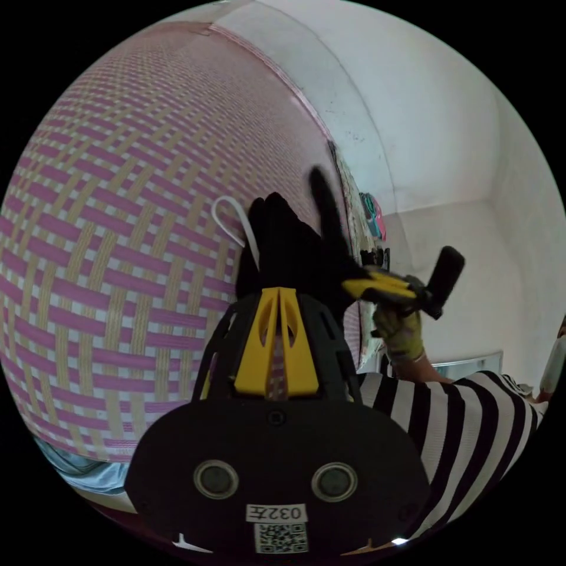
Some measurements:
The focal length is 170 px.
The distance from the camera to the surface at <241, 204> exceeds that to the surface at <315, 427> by 7.3 inches.
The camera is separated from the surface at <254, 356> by 2.9 inches.
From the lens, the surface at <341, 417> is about 1.8 inches away.
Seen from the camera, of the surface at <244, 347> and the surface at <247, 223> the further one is the surface at <247, 223>.
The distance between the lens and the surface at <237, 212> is 8.5 inches.
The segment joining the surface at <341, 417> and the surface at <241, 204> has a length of 10.4 inches.
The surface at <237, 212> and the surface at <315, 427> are 9.6 inches apart.
